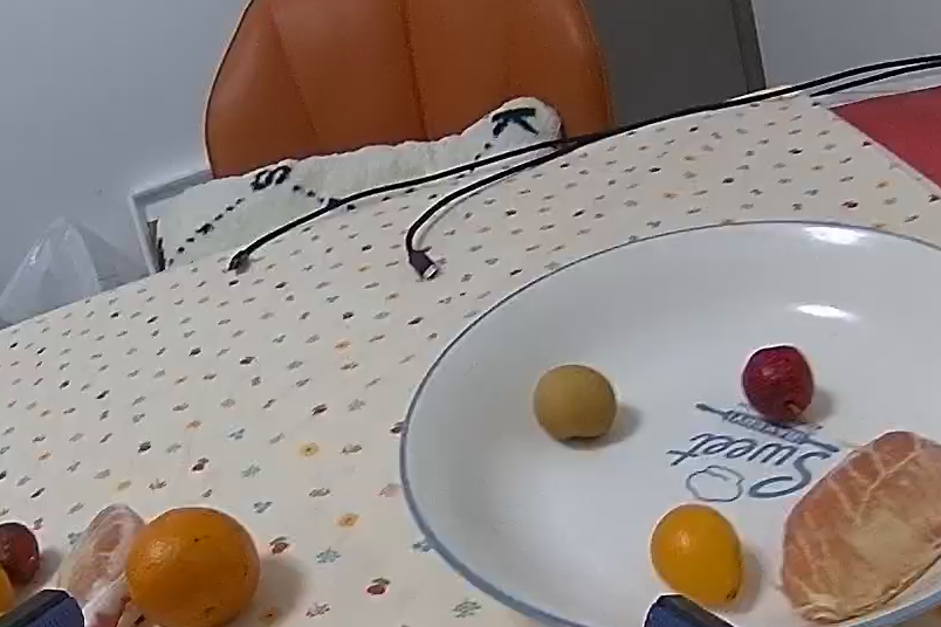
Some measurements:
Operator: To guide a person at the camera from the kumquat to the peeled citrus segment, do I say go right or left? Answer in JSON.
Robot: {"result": "right"}
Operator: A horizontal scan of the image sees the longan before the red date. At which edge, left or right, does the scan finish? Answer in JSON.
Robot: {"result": "right"}
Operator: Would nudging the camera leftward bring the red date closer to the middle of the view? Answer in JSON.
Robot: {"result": "no"}
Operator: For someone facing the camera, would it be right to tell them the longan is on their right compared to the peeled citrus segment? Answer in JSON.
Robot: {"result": "yes"}
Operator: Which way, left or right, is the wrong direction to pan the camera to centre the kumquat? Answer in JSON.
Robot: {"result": "left"}
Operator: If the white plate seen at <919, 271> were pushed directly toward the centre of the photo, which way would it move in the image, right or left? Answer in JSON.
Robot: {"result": "left"}
